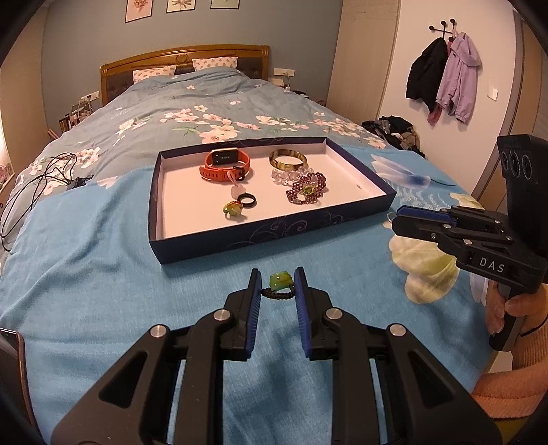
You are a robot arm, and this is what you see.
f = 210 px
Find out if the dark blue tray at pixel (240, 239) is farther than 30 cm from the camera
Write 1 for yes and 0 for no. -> 0
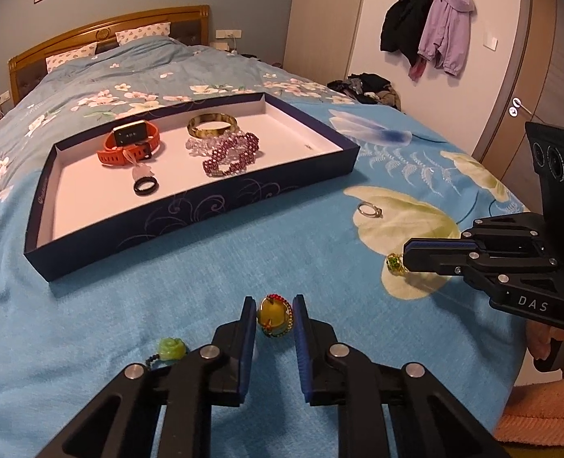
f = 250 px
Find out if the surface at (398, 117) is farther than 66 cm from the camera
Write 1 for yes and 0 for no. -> 0
